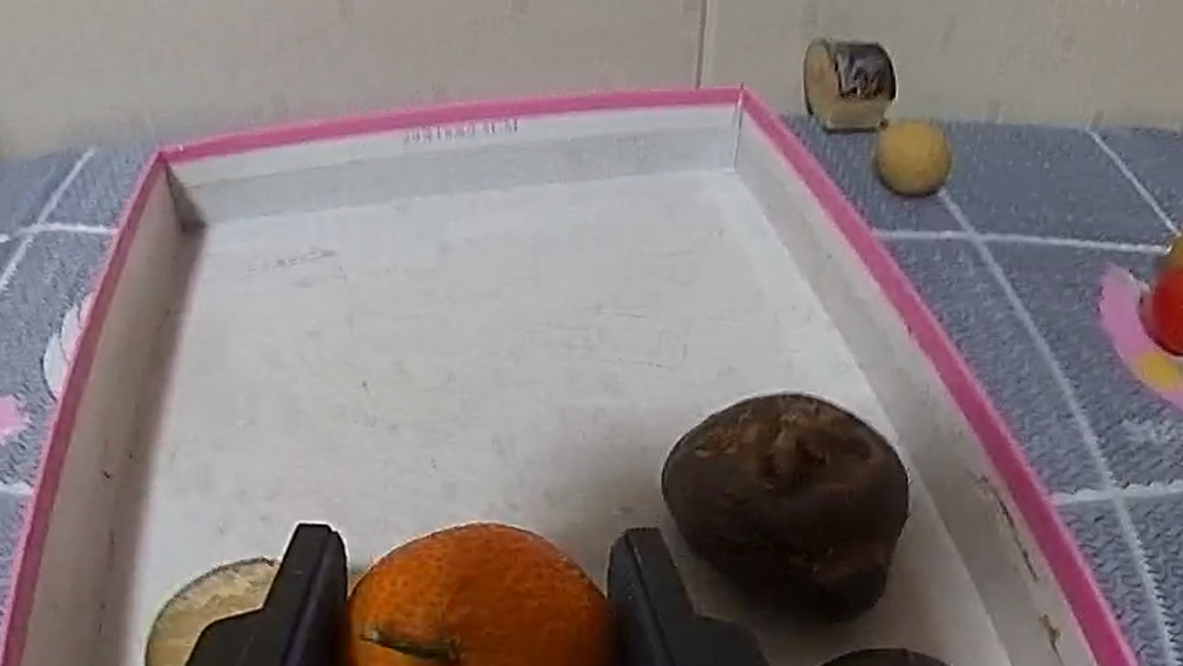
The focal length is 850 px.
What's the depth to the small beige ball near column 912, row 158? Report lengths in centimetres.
24.8 cm
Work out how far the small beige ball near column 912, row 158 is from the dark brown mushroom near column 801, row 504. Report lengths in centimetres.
16.3 cm
